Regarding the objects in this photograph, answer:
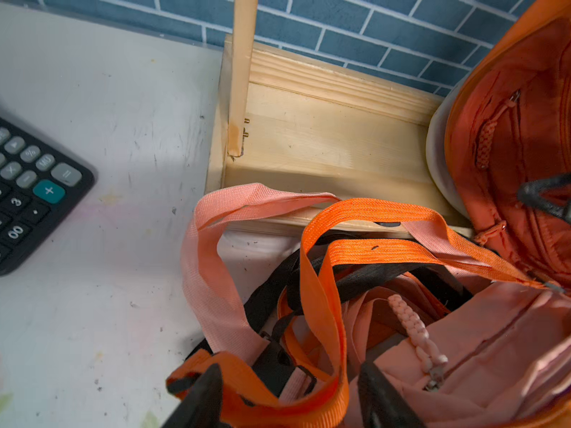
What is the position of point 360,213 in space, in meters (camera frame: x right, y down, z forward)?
(0.068, 0.001, 0.213)

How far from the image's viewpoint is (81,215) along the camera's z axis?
0.24 metres

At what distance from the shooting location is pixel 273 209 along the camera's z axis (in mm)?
205

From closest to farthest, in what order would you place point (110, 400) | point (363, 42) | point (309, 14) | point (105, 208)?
1. point (110, 400)
2. point (105, 208)
3. point (309, 14)
4. point (363, 42)

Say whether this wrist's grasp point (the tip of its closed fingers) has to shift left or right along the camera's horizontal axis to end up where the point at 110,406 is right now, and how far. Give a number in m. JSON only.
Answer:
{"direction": "left", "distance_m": 0.146}

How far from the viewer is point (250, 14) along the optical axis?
0.597ft

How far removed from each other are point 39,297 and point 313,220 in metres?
0.24

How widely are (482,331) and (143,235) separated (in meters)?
0.33

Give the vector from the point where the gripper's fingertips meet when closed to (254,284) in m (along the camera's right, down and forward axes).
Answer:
(-0.036, 0.017, 0.168)

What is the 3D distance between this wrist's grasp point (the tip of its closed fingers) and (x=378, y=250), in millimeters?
159

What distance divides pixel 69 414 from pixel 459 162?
1.554 ft

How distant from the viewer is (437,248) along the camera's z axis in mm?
230

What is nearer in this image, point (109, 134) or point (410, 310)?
point (410, 310)

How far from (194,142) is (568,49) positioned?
41.2cm

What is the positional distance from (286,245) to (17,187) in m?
0.26

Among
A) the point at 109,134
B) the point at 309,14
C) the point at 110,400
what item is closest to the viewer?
the point at 110,400

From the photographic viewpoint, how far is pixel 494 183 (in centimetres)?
30.8

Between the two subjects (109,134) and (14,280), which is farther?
(109,134)

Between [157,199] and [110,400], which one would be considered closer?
[110,400]

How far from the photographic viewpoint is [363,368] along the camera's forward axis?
89mm

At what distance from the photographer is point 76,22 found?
34.0 centimetres

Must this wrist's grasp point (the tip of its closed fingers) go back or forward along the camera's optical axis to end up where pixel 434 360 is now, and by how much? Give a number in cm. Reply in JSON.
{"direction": "forward", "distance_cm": 7.5}

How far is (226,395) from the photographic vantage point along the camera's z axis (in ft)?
0.31

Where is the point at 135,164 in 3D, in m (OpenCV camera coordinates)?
(-0.171, -0.052, 0.282)

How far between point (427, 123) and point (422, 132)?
0.056 feet

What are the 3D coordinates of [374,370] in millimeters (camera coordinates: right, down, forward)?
(33, 54, 84)

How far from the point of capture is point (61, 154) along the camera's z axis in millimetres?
254
